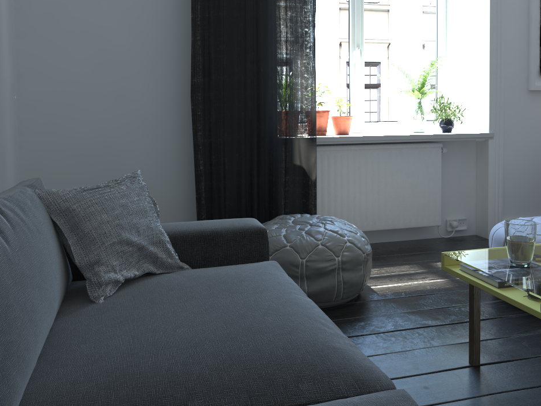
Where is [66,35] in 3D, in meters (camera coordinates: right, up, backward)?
(-1.18, 0.97, -2.82)

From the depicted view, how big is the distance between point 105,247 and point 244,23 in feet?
6.08

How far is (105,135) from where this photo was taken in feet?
9.76

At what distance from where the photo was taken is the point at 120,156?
3017 millimetres

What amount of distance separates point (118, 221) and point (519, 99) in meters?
3.19

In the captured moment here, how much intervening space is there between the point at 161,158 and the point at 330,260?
1288 mm

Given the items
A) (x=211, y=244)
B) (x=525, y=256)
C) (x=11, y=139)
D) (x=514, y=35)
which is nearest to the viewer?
(x=525, y=256)

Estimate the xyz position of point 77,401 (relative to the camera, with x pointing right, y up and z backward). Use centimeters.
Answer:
(-37, -38, -102)

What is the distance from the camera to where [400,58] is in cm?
390

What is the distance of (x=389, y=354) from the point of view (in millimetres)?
2012

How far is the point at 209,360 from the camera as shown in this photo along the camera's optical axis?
1138mm

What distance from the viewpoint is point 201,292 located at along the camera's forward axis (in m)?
1.54

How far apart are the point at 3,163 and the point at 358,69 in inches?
99.4

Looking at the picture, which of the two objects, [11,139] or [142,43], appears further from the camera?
[142,43]

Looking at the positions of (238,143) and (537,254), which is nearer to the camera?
(238,143)

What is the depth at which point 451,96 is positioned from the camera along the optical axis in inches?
157

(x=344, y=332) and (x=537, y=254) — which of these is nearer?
(x=344, y=332)

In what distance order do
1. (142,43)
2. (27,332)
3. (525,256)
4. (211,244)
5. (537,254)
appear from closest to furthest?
(27,332), (525,256), (211,244), (142,43), (537,254)

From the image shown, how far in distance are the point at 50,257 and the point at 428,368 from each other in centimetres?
134

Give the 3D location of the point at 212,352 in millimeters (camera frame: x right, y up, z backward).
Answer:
(-128, -328, -1171)

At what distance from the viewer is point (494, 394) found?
5.70ft

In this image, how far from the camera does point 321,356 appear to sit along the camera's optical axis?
116cm

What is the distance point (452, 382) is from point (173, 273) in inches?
40.1
